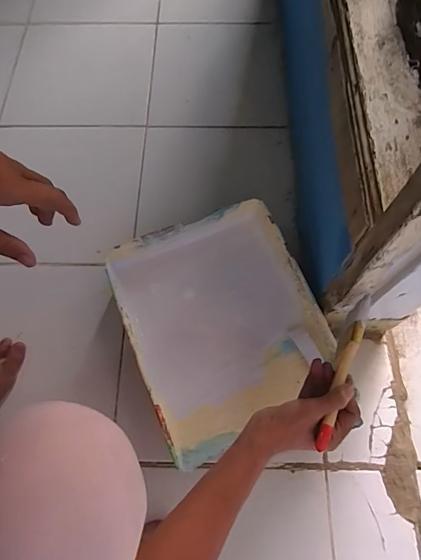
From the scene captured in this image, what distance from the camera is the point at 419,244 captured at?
35.3cm

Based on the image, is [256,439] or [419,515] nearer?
[256,439]

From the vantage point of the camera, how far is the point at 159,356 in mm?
603

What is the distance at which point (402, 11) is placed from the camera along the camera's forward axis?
503 mm

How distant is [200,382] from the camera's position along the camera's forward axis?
0.584m

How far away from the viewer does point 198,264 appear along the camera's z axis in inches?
25.32

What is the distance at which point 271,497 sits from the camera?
539 millimetres

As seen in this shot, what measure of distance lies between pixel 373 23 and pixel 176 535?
0.646 meters

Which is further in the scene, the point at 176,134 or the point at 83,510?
the point at 176,134

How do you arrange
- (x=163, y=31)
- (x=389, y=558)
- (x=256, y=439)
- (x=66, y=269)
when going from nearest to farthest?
(x=256, y=439) < (x=389, y=558) < (x=66, y=269) < (x=163, y=31)

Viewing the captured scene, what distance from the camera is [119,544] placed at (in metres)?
0.224

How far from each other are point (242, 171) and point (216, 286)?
28.3 centimetres

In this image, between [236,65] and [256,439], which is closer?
[256,439]

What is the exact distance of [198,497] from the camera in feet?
1.269

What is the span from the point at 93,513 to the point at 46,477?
0.034m

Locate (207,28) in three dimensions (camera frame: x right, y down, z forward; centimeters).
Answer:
(-0.7, -60.6, 91.0)

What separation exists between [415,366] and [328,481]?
23.3cm

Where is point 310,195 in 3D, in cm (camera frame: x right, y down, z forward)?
(17.8, -15.0, 67.2)

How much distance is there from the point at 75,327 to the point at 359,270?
1.521ft

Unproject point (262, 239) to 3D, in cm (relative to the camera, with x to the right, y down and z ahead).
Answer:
(8.6, -6.7, 62.3)

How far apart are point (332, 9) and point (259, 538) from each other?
745 mm

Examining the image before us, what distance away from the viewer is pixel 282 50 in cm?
86.8

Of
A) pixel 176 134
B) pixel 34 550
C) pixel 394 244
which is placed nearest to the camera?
pixel 34 550
